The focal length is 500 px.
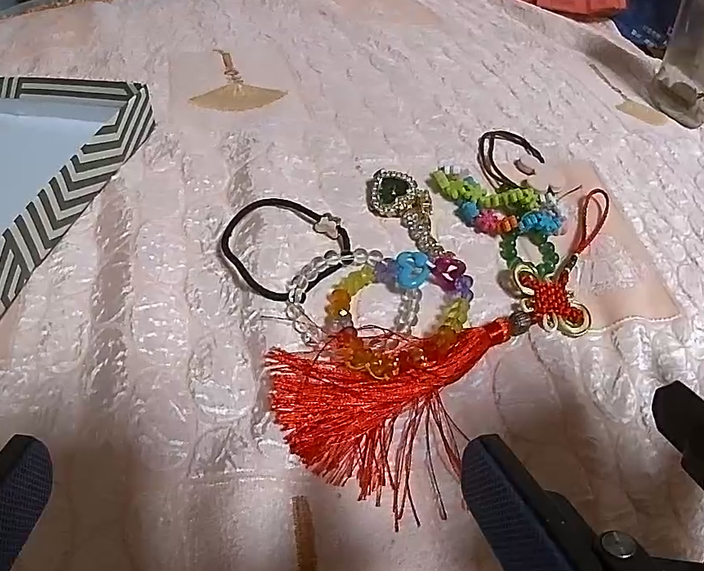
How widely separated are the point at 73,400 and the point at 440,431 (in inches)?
6.27

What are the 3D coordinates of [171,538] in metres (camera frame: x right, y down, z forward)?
(-0.064, 0.095, 0.161)

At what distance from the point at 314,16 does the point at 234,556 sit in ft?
1.573

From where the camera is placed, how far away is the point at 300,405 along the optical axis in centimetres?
20.1

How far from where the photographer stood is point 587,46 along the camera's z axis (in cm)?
49.0

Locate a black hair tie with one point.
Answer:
[258,246]

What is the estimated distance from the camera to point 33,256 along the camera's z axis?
22.4 centimetres

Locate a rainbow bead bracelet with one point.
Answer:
(389, 303)

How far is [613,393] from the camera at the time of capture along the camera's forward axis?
221 millimetres

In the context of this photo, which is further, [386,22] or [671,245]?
[386,22]

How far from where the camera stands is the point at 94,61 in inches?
15.35

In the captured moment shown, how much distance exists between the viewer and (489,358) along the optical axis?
0.227 meters

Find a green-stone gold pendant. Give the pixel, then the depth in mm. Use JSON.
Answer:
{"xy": [401, 201], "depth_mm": 282}

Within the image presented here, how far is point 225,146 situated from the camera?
0.309 metres

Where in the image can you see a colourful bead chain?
[499,218]

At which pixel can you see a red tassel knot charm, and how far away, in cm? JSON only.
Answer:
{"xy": [389, 393], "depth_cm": 20.9}

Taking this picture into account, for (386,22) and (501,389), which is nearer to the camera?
(501,389)

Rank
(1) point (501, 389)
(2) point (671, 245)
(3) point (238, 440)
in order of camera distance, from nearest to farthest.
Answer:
(3) point (238, 440)
(1) point (501, 389)
(2) point (671, 245)

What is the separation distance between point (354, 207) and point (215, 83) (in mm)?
177

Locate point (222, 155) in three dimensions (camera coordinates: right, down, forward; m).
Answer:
(-0.080, -0.083, 0.303)

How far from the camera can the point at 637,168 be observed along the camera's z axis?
34.7 cm

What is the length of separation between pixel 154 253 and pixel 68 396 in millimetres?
89
